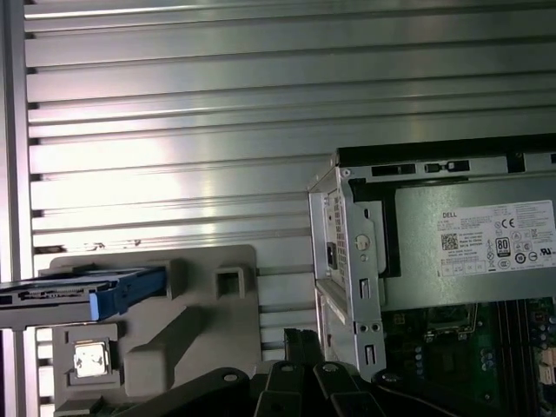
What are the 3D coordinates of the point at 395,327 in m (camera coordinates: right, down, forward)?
(0.119, 0.117, 0.347)

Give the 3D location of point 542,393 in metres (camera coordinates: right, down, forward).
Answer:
(0.271, 0.185, 0.349)

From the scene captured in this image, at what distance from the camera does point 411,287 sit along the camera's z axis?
21.3cm

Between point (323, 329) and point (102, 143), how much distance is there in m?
0.304

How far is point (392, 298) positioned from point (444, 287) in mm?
34

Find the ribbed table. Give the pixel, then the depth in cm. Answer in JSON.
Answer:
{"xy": [192, 166], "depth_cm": 37.6}

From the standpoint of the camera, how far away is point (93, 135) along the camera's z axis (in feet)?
1.231

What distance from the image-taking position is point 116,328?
347 millimetres

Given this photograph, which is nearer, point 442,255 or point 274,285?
point 442,255

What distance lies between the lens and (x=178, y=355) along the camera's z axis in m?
0.266

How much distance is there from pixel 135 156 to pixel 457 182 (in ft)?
1.035

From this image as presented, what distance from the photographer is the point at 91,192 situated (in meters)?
0.372

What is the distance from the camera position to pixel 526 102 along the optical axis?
38.6 centimetres

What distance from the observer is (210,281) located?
0.364m

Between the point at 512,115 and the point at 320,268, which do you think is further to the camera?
the point at 512,115

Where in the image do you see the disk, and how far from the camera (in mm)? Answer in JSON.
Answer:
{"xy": [88, 291], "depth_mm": 214}

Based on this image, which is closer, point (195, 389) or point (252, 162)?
point (195, 389)

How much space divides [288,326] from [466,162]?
9.62 inches

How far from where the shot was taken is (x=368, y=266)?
19.9 centimetres
